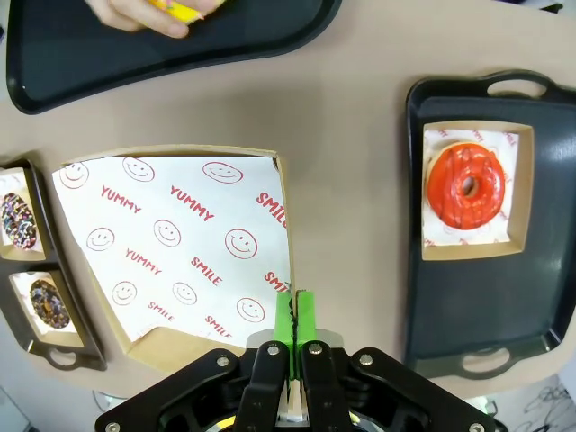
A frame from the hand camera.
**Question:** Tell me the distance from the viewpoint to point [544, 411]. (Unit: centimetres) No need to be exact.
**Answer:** approx. 167 centimetres

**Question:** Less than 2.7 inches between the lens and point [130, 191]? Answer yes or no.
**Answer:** no

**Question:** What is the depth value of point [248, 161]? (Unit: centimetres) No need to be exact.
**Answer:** approx. 13 centimetres

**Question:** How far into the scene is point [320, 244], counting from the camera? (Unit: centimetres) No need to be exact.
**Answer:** approx. 37 centimetres

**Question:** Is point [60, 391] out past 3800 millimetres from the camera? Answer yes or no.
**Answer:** no

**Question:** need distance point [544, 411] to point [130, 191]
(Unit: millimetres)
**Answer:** approx. 2939 millimetres

